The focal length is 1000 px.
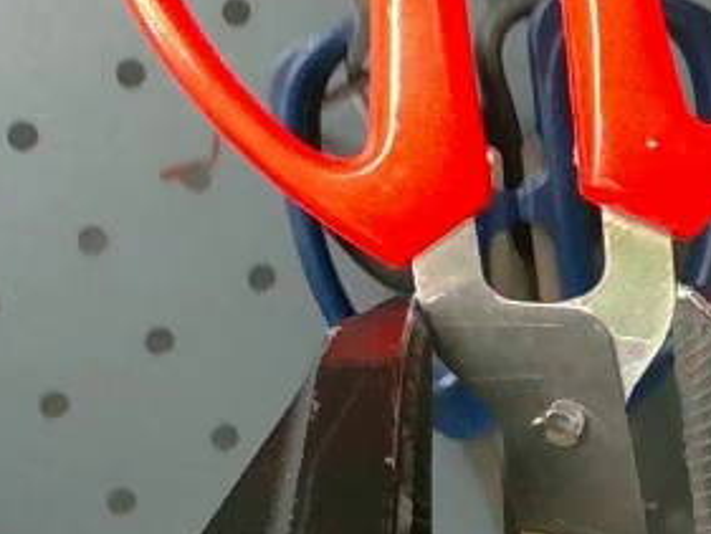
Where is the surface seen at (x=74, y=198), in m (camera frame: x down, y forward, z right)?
(-0.015, 0.219, -0.059)

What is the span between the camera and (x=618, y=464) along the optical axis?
0.322 feet

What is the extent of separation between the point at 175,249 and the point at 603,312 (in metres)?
0.14

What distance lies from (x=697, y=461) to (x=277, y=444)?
0.141 ft

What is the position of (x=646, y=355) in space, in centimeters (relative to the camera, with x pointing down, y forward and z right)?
(0.9, 9.8, 2.9)

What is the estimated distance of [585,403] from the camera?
0.322 feet

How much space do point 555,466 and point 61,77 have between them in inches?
6.08

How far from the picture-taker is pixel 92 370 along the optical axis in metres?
0.22

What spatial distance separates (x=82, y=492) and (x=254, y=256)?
64 mm

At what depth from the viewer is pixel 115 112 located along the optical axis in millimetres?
217

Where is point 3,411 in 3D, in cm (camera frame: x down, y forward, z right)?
(3.1, 22.4, -7.5)

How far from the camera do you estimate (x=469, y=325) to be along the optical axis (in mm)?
100

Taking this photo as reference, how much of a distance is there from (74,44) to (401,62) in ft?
0.45

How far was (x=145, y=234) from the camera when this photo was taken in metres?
0.22

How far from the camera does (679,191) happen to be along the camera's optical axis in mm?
100

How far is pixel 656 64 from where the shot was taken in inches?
3.83

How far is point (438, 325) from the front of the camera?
10.0cm
